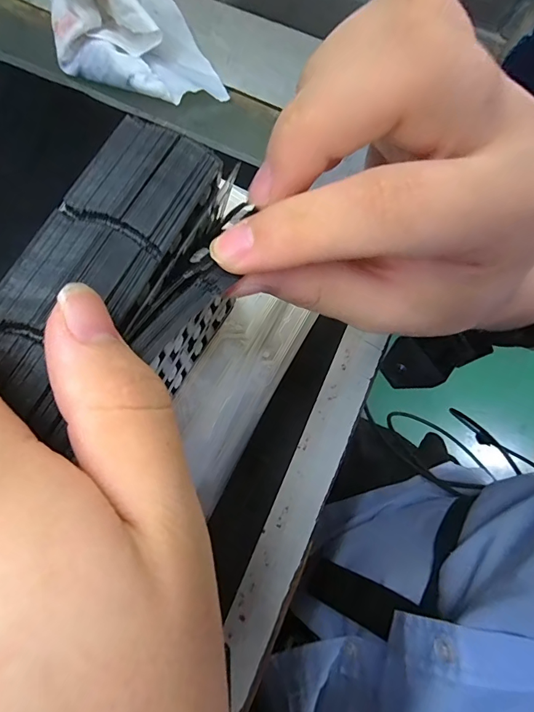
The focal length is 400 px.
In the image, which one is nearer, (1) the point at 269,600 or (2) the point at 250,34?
(1) the point at 269,600

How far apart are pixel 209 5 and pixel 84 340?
35.6 centimetres

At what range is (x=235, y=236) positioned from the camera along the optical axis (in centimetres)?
10.2

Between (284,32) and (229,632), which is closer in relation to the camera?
(229,632)

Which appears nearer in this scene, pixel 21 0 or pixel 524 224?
pixel 524 224

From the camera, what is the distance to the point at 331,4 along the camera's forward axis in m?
0.278

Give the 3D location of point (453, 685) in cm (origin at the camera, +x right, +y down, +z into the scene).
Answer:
(9.5, 17.3, 23.1)

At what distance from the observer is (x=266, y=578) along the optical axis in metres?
0.218

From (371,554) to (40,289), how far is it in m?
0.347

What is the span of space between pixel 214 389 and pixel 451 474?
35.0 centimetres

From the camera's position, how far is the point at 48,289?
9.6 centimetres

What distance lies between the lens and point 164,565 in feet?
0.225

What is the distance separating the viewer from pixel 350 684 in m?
0.309

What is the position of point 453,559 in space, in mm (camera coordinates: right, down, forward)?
(130, 145, 310)

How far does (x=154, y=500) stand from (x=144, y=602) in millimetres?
16

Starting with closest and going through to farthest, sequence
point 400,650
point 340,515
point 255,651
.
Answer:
point 255,651 → point 400,650 → point 340,515

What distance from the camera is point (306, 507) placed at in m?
0.229

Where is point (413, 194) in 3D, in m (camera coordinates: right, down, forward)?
(0.031, -0.036, 0.092)

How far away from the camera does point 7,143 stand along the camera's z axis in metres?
0.365

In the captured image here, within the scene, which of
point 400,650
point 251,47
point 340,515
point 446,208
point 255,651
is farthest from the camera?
point 340,515

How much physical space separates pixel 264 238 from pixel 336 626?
335 millimetres

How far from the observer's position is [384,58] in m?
0.081
